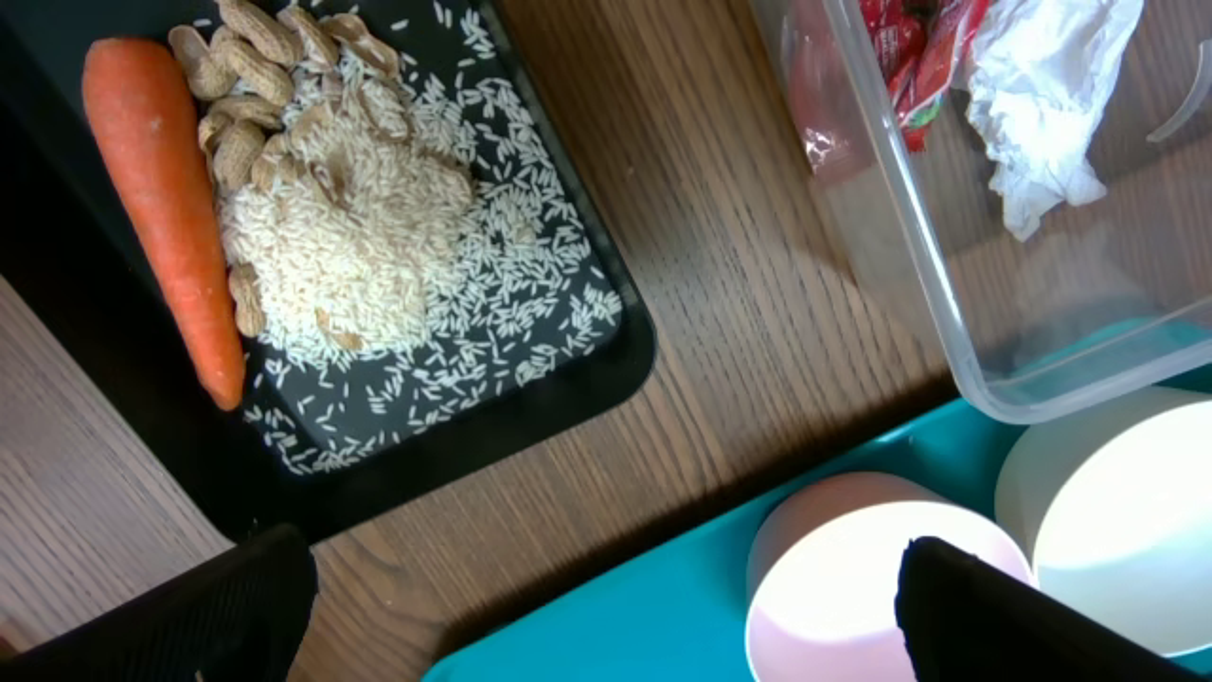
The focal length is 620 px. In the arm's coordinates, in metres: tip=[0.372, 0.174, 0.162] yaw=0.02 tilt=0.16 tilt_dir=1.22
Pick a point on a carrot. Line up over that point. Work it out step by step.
Carrot: at (141, 112)
Going straight down, the gripper lands at: (583, 303)
Error right in the image ~ -0.144 m
Error up in the image ~ 0.071 m
Image right, in the arm's axes = (cos(yaw), sin(yaw)) = (cos(0.02), sin(0.02)) = (1.000, 0.020)
Image up, in the arm's axes = (-sin(yaw), cos(yaw)) = (-0.020, 1.000)
Move = error right * image right + error up * image up = -0.144 * (1.000, 0.020) + 0.071 * (-0.020, 1.000) = (-0.145, 0.068) m
Goal = tip + move = (0.372, 0.174) + (-0.145, 0.068) = (0.227, 0.242) m
Distance to move = sqrt((-0.145)**2 + 0.068**2) = 0.160 m
Lined up already (within 0.02 m)? 0.160 >= 0.02, so no
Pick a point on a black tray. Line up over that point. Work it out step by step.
Black tray: at (72, 266)
Going straight down, the gripper lands at: (583, 303)
Error right in the image ~ -0.188 m
Error up in the image ~ 0.018 m
Image right, in the arm's axes = (cos(yaw), sin(yaw)) = (cos(0.02), sin(0.02)) = (1.000, 0.020)
Image up, in the arm's axes = (-sin(yaw), cos(yaw)) = (-0.020, 1.000)
Move = error right * image right + error up * image up = -0.188 * (1.000, 0.020) + 0.018 * (-0.020, 1.000) = (-0.188, 0.014) m
Goal = tip + move = (0.372, 0.174) + (-0.188, 0.014) = (0.184, 0.188) m
Distance to move = sqrt((-0.188)**2 + 0.014**2) = 0.189 m
Lined up already (within 0.02 m)? 0.189 >= 0.02, so no
